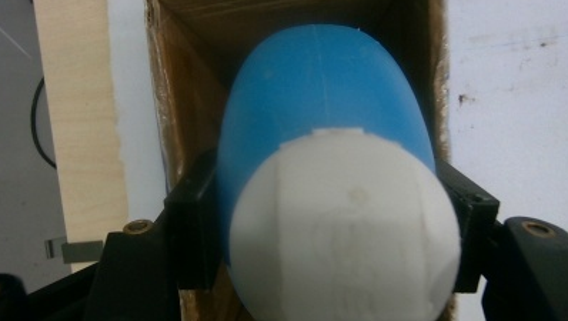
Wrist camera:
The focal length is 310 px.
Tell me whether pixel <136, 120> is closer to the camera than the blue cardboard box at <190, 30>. no
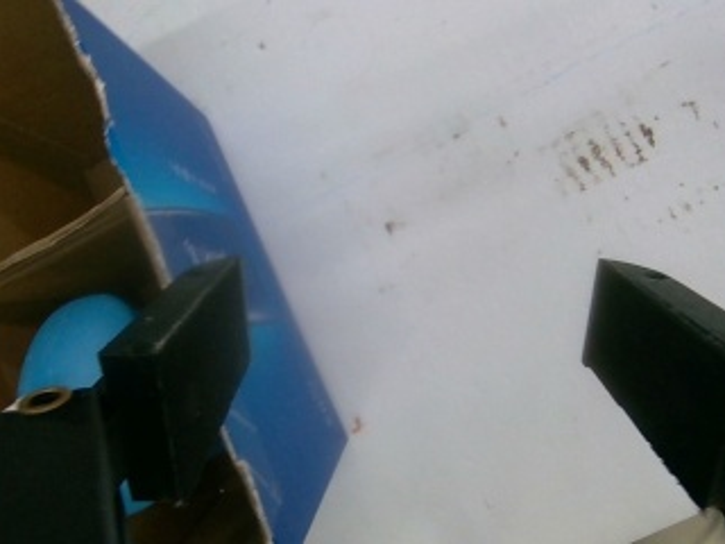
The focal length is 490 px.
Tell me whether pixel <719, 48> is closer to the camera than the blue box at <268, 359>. no
